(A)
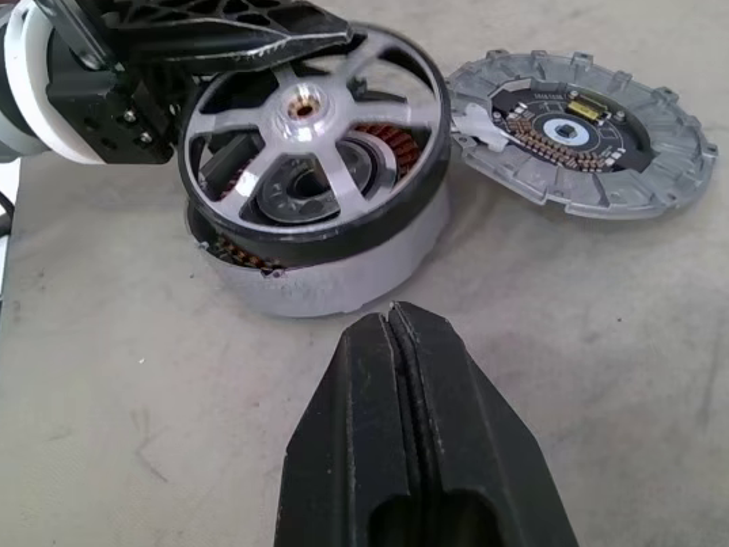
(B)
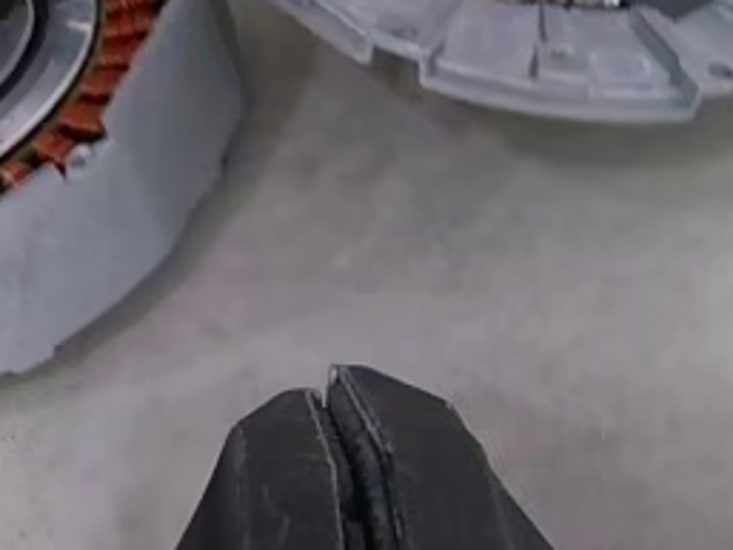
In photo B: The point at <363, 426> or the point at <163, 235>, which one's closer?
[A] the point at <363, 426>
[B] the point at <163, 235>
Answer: [A] the point at <363, 426>
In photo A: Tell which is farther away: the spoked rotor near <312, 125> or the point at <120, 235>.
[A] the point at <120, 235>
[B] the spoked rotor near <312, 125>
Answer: [A] the point at <120, 235>
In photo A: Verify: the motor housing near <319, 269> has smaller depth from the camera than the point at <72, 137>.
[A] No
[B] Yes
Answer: [B] Yes
